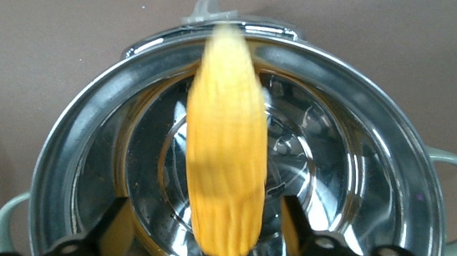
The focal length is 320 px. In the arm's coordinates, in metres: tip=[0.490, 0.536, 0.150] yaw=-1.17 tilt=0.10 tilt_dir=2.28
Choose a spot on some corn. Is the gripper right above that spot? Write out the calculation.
Corn: pixel (225, 153)
Spot straight below the gripper: (213, 188)
Offset right in the picture ≈ 0.007 m
Offset up in the picture ≈ 0.022 m
Picture right, in the arm's axes = (cos(yaw), sin(yaw)) = (cos(-1.17), sin(-1.17)) = (0.390, -0.921)
Picture up, in the arm's axes = (-sin(yaw), cos(yaw)) = (0.921, 0.390)
Move = offset right × picture right + offset up × picture up = 0.007 × (0.390, -0.921) + 0.022 × (0.921, 0.390) = (0.023, 0.002) m
New position = tip + move = (0.490, 0.536) + (0.023, 0.002) = (0.513, 0.538) m
Length of the move = √(0.023² + 0.002²) = 0.023 m
Lined up (within 0.02 m)? 0.023 ≥ 0.02, so no
